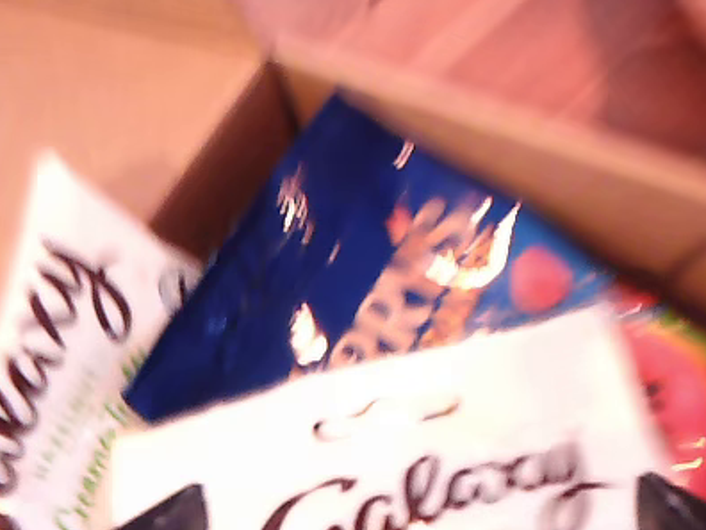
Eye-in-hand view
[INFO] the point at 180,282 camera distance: 19.6 cm
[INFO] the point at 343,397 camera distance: 18.5 cm
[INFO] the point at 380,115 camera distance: 22.9 cm
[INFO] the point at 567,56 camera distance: 29.5 cm
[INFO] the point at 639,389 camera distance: 19.4 cm
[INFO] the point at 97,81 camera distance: 24.4 cm
